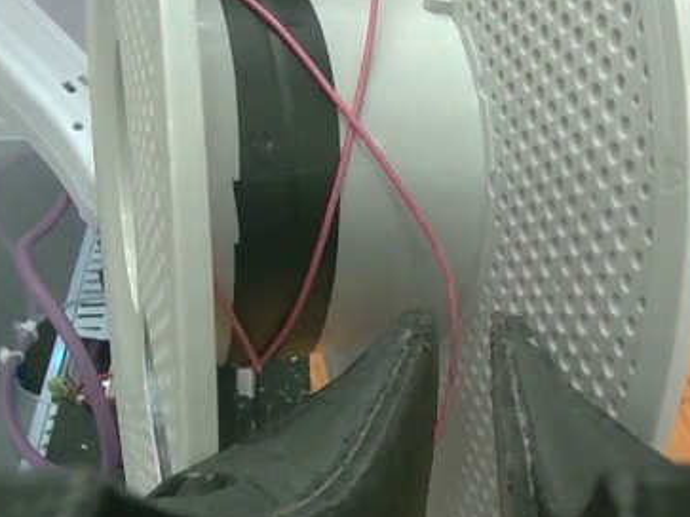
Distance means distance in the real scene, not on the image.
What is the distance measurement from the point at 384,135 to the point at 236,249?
0.035 metres

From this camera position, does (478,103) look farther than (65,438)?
No

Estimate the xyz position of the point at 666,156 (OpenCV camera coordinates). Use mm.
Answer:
(46, -15, 111)

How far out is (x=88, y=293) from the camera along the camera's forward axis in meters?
0.624

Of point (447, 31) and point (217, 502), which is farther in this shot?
point (447, 31)

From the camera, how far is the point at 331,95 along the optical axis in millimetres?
153

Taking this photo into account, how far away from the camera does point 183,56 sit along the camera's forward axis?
0.351ft

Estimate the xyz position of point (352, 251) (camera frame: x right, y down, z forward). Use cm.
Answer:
(0.2, -0.1, 16.0)

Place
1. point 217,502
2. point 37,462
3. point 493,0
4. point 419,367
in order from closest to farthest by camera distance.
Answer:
point 217,502
point 419,367
point 493,0
point 37,462

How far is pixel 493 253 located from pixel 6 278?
0.547 m

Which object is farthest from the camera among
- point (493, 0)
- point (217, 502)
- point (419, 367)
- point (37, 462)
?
point (37, 462)

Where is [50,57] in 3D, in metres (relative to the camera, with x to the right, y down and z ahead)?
(-0.164, -0.115, 0.499)

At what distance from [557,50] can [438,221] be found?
4.2 centimetres

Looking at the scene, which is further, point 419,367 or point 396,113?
point 396,113

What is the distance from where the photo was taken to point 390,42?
0.158m

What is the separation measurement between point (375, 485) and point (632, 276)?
0.055 m

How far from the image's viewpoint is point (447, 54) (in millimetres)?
159

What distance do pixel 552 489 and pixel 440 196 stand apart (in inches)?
3.70

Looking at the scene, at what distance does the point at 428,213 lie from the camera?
15.8 cm

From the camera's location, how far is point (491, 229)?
0.516 ft

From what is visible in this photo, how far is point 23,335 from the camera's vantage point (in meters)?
0.588

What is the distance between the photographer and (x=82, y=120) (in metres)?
0.487

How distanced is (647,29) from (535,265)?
48 millimetres
